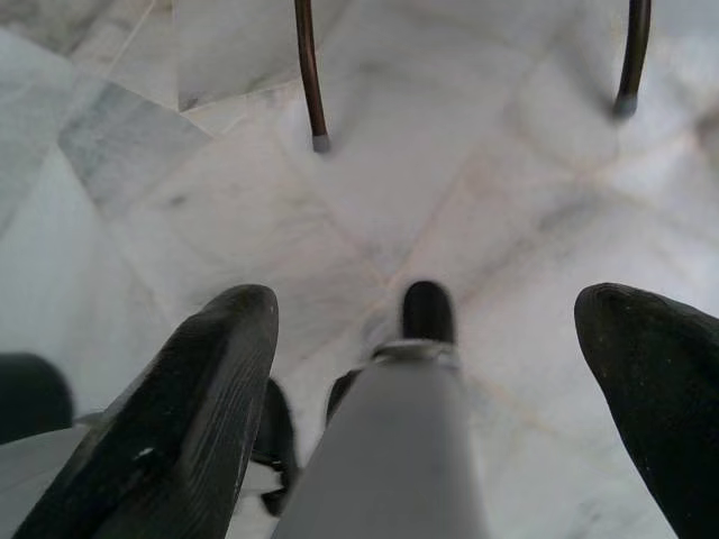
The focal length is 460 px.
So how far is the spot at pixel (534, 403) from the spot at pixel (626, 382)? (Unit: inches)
~23 in
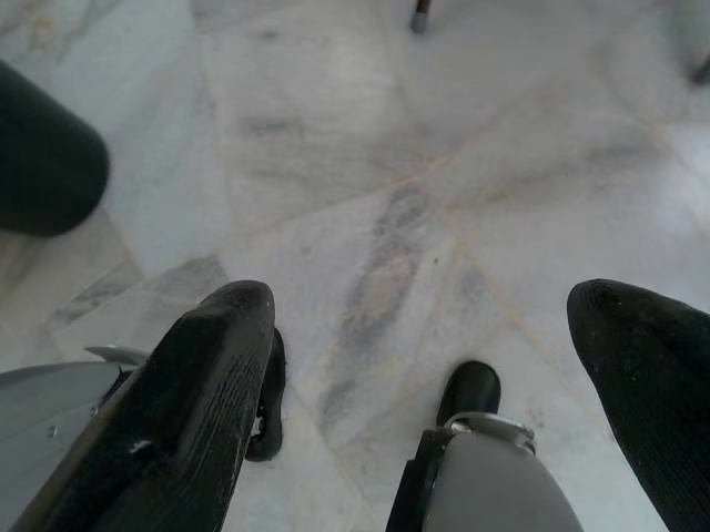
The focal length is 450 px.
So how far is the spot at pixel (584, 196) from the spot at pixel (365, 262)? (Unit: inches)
~13 in
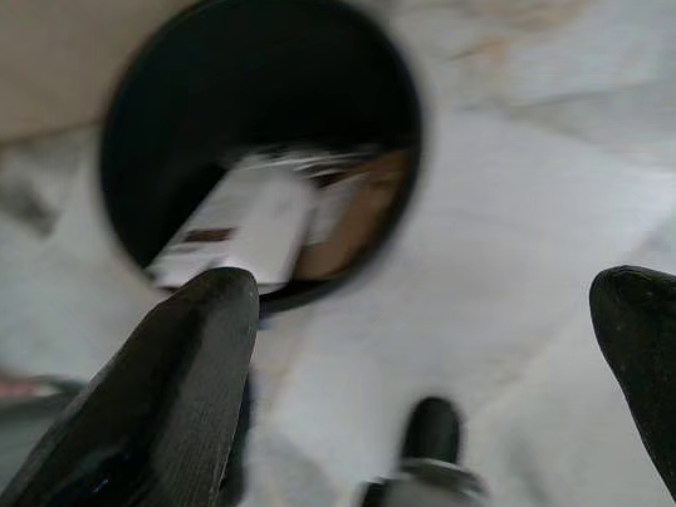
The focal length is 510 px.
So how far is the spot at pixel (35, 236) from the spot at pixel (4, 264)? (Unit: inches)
~3 in
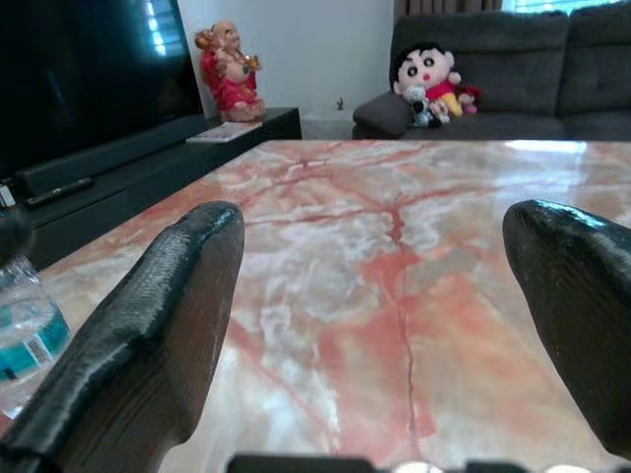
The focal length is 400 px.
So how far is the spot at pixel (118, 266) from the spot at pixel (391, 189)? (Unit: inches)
~13 in
